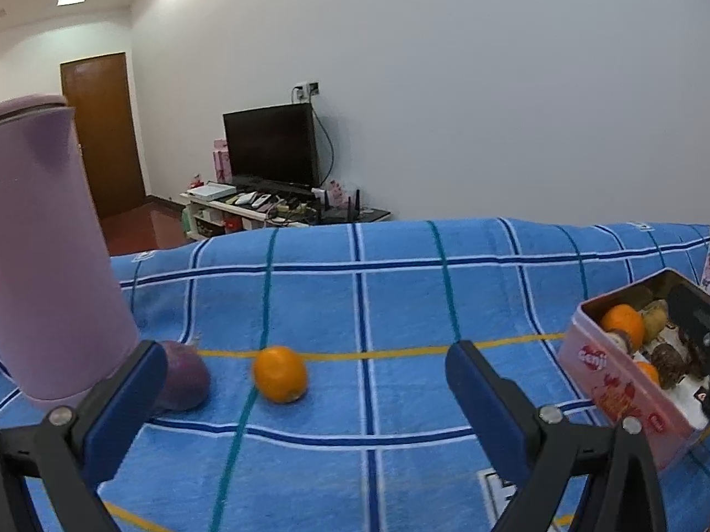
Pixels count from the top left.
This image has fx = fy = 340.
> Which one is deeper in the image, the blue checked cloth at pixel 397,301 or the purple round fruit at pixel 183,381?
Probably the blue checked cloth.
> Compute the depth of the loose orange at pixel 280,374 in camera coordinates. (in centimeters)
Its depth is about 21 centimeters.
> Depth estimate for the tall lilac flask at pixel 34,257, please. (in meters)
Estimated at 0.17 meters.
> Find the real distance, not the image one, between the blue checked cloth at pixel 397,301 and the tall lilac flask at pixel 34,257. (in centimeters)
Straight line: 28 centimeters.
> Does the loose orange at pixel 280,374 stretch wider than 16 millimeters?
yes
